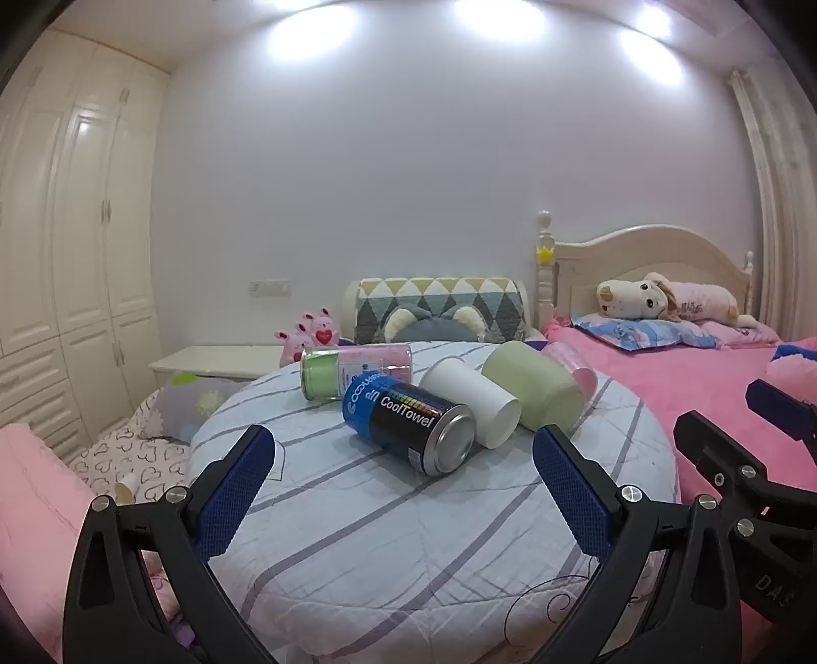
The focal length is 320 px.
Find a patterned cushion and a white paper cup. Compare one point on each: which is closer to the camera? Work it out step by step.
Patterned cushion: at (439, 309), depth: about 117.8 cm
White paper cup: at (473, 404), depth: about 26.4 cm
Comparison: 26.4 < 117.8
Closer to the camera: white paper cup
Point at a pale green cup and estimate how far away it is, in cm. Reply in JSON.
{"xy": [536, 391], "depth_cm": 26.8}
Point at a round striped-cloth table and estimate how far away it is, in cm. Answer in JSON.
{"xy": [388, 537], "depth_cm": 17.1}
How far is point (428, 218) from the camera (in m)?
1.289
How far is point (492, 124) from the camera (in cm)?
113.4
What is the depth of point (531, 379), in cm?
27.9
